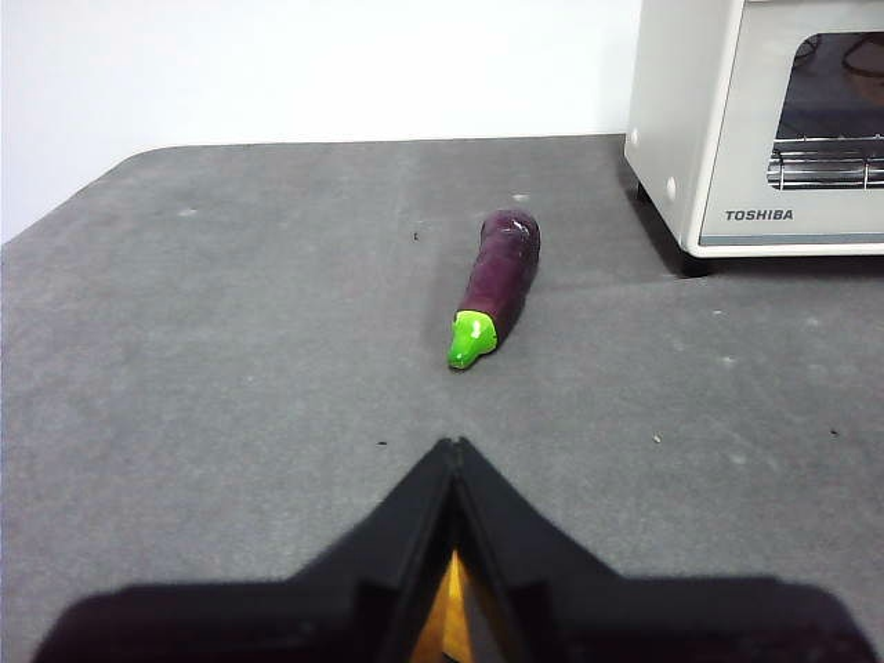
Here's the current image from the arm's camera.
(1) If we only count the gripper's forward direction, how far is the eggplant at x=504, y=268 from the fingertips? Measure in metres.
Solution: Around 0.281 metres to go.
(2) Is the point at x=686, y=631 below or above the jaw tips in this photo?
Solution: In the photo, the point at x=686, y=631 is below the jaw tips.
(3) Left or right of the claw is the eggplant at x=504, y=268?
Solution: Going by the photo, right.
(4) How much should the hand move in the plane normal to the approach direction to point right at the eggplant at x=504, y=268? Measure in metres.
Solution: You'd move 0.032 metres right and 0.030 metres down.
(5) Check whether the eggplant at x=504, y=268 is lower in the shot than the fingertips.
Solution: No.
